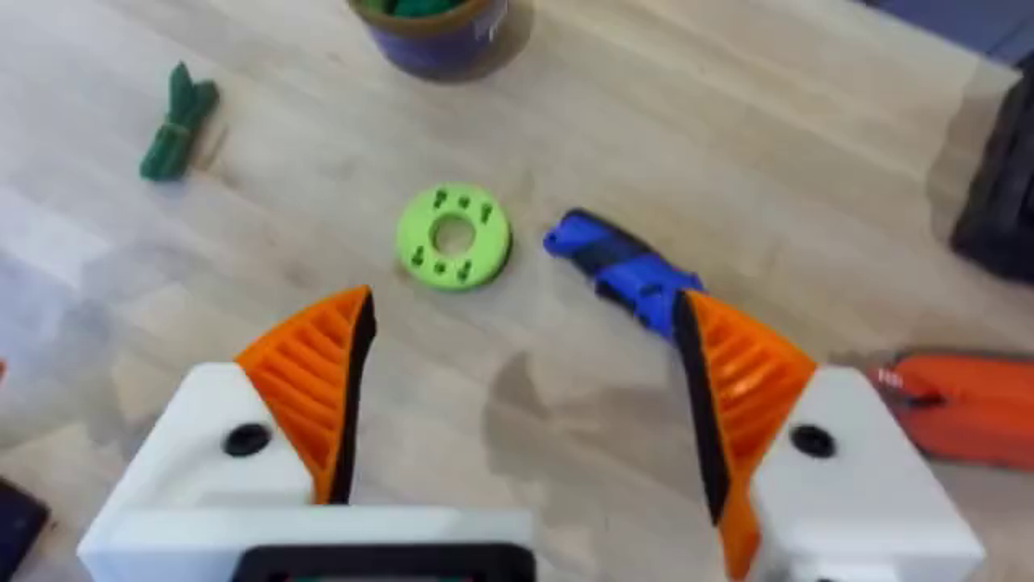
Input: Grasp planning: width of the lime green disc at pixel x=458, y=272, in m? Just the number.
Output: 0.089
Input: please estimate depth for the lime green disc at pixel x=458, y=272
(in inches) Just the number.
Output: 18.1
